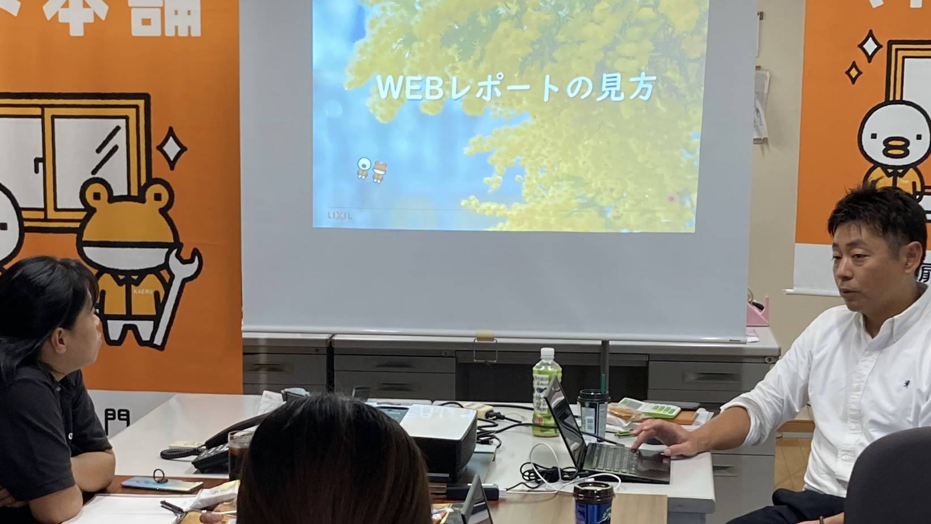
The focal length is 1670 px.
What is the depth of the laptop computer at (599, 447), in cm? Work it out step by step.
Edge pixels: (544, 401), (669, 474)
True span ≈ 32.9 cm
Apparent span = sqrt((669 - 544)^2 + (474 - 401)^2) = 145 px
Distance from the camera = focal length * true span / apparent span = 1670 * 32.9 / 145 = 378.9 cm
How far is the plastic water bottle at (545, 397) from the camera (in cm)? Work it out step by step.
Edge pixels: (549, 347), (546, 437)
True span ≈ 23.6 cm
Apparent span = sqrt((549 - 546)^2 + (437 - 347)^2) = 90 px
Distance from the camera = focal length * true span / apparent span = 1670 * 23.6 / 90 = 437.9 cm
